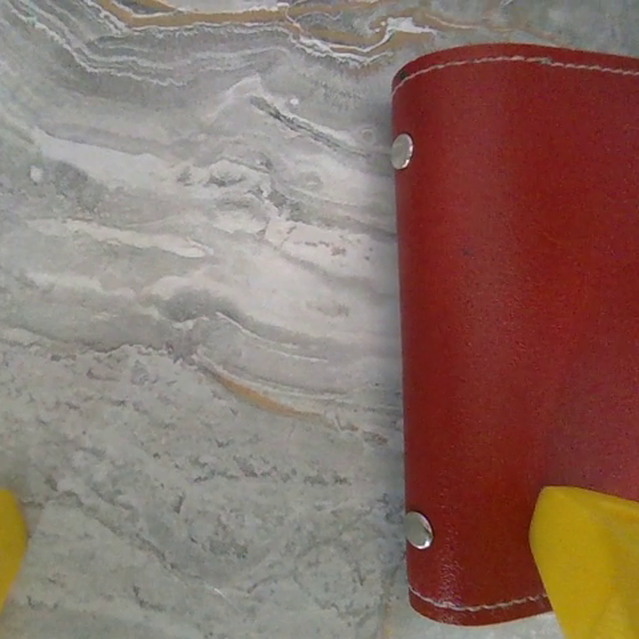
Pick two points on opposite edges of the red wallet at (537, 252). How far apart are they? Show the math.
Actual size ≈ 10.3 cm
Edges: (537, 47), (537, 611)
Size in pixels = 611 − 47 = 564 px
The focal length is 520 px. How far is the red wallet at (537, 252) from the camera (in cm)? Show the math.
Distance = focal length × actual size ÷ size in pixels = 520 × 10.3 ÷ 564 = 9.5 cm
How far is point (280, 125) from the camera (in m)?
0.107
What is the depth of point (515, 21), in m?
0.120
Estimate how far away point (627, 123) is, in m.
0.100
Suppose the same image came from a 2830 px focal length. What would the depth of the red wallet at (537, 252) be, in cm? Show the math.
Distance = focal length × actual size ÷ size in pixels = 2830 × 10.3 ÷ 564 = 51.7 cm
